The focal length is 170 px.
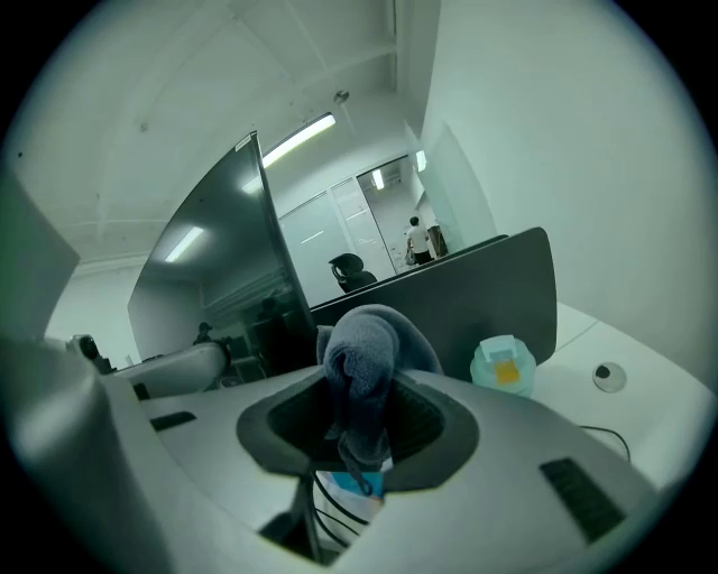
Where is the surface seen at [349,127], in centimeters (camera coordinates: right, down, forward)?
(-13.4, -255.0, 217.6)

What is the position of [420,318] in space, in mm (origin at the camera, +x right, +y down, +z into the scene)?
(88, 50, 229)

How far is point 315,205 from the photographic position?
2580 millimetres

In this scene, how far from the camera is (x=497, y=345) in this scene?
0.17 m

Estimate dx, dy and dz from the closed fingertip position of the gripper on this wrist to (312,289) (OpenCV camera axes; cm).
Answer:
(-78.5, 5.6, 279.5)

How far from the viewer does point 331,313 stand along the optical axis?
245mm

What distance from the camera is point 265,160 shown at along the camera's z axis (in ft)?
5.88

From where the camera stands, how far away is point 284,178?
101.51 inches

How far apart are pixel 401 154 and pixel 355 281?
2.30 metres

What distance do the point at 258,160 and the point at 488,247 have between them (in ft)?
0.92

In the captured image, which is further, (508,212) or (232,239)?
(508,212)

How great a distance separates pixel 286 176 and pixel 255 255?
3.27 meters

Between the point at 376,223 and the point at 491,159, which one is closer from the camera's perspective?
the point at 491,159

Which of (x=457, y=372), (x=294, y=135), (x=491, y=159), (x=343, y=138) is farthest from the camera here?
(x=343, y=138)

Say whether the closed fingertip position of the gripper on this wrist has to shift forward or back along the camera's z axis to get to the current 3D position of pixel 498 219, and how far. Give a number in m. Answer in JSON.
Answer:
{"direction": "forward", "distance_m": 1.126}

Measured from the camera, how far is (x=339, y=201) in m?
2.49

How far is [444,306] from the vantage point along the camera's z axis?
0.22 metres

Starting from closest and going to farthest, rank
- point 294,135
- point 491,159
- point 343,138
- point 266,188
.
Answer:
1. point 266,188
2. point 491,159
3. point 294,135
4. point 343,138

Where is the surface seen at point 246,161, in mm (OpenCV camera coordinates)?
(-108, -118, 125)

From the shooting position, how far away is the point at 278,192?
265.2cm

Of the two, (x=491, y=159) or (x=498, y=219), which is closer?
(x=491, y=159)

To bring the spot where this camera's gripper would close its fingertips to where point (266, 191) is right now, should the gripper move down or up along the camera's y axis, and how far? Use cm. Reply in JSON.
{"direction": "up", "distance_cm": 13.4}

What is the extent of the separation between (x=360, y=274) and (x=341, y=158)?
2.33 metres

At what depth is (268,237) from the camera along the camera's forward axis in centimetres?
12.8

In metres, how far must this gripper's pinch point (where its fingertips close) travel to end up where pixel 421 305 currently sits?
0.15

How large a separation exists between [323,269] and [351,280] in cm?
177.0

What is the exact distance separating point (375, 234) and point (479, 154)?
1.67 metres
